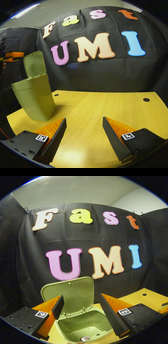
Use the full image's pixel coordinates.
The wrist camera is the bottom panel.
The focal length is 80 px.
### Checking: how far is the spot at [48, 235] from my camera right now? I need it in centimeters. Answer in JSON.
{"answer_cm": 55.5}

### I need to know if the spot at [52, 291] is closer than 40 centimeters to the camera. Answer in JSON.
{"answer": true}

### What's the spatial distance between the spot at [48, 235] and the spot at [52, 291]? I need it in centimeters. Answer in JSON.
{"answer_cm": 54.9}

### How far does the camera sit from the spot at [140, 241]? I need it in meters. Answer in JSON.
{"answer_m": 0.720}

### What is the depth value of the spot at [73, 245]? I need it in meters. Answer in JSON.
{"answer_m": 0.590}

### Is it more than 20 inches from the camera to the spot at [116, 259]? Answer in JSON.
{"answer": true}

